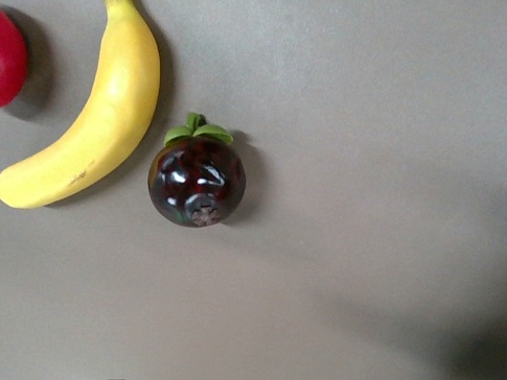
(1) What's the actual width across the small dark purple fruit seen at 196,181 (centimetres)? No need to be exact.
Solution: Around 6 centimetres, I'd say.
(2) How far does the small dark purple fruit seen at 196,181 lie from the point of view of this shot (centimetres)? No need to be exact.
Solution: 24 centimetres.
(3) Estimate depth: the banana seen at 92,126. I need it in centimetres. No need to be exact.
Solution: Roughly 26 centimetres.
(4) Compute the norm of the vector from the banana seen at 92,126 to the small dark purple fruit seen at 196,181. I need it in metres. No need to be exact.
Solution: I get 0.09 metres.
